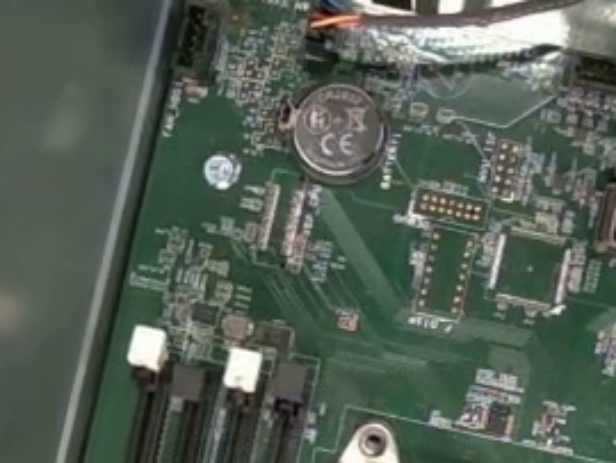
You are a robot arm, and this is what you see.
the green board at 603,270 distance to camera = 7.7 in.
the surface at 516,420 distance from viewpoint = 7.8 in.
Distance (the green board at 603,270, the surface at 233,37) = 3.9 in.
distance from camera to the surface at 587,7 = 8.4 in.
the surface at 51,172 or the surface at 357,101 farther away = The surface at 357,101.
